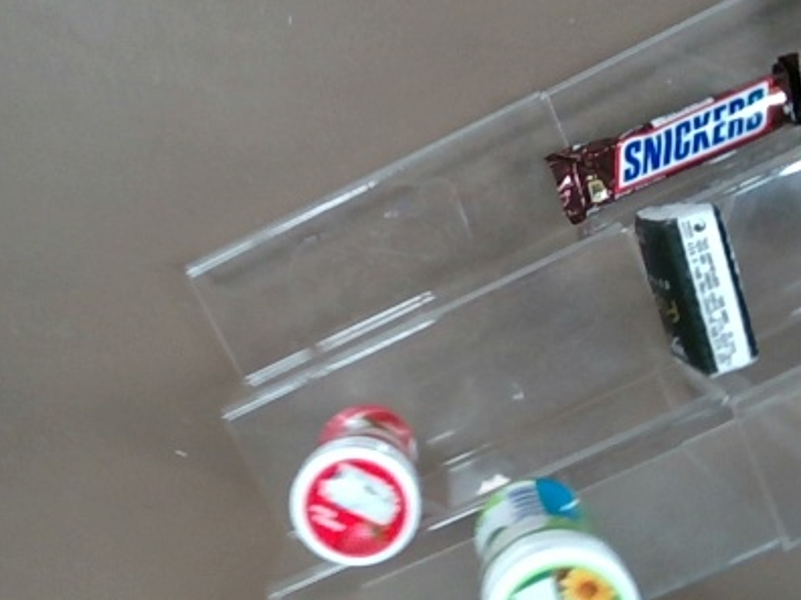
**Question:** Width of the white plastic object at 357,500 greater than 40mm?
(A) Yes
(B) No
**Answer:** (A) Yes

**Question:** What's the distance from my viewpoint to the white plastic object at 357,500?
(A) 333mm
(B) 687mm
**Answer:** (A) 333mm

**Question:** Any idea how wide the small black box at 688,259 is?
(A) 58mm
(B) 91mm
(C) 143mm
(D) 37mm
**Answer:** (D) 37mm

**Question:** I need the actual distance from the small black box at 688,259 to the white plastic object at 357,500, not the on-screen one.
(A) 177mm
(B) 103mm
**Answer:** (A) 177mm

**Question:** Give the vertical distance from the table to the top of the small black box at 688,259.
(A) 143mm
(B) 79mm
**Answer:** (A) 143mm

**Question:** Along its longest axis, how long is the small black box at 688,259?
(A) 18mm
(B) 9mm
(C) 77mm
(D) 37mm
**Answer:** (C) 77mm

